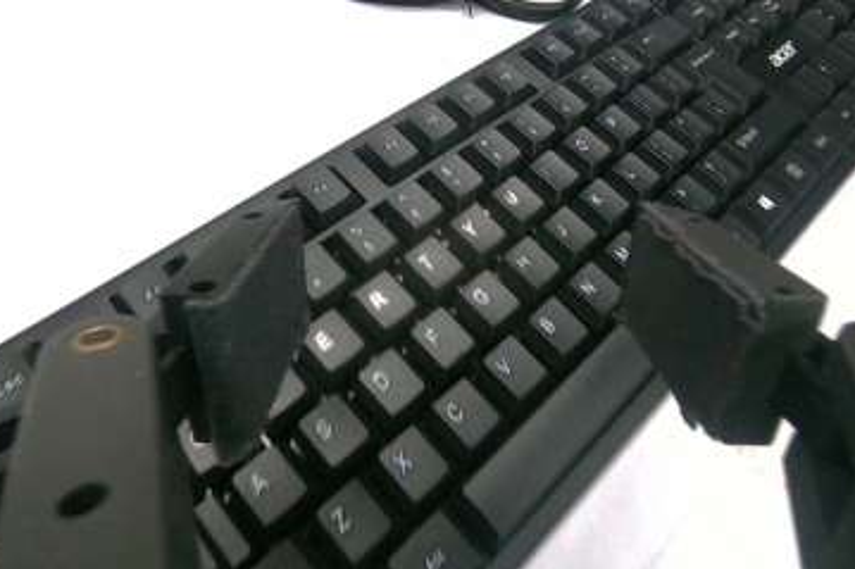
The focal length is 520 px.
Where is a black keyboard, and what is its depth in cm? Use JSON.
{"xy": [470, 386], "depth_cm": 13.8}
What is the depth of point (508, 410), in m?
0.140
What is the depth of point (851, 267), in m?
0.199
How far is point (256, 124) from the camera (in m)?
0.197
